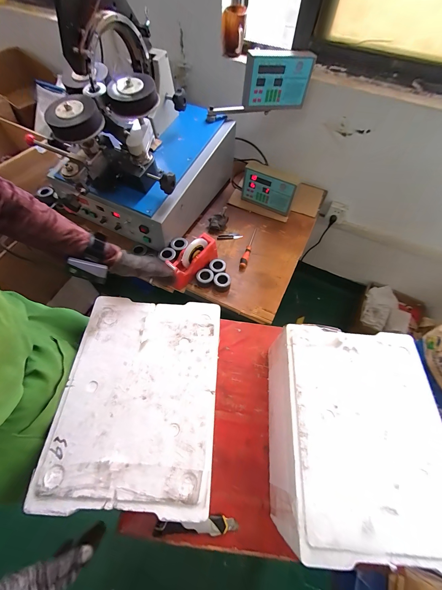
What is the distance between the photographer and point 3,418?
28.5cm

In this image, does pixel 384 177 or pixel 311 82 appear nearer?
pixel 311 82

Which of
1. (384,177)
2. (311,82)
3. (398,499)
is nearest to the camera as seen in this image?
(398,499)

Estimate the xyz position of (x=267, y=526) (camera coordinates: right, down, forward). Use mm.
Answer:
(100, 495, 513)

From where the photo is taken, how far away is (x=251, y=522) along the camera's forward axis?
0.515 m

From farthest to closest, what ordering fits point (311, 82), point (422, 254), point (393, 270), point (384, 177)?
point (393, 270), point (422, 254), point (384, 177), point (311, 82)

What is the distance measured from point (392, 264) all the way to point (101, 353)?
145.7 centimetres

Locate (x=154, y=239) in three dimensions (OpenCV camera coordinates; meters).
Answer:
(-0.231, -0.194, 0.831)

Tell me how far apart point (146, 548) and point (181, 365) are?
109.8 centimetres

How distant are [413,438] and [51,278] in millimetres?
1333

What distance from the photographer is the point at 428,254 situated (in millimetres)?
1156

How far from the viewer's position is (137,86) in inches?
25.67

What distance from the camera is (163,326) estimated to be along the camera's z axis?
52.0 cm

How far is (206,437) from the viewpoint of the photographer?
423 millimetres

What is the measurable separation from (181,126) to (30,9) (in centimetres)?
103.6

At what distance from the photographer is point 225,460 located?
1.852ft

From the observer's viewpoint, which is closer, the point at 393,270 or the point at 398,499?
the point at 398,499

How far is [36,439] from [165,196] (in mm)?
680

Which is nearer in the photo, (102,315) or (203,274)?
(102,315)

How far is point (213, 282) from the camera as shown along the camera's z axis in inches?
32.71

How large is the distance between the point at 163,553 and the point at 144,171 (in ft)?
4.898

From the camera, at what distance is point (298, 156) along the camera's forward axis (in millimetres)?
1084

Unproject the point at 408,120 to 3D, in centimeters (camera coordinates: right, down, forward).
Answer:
(66.3, -61.8, 84.7)
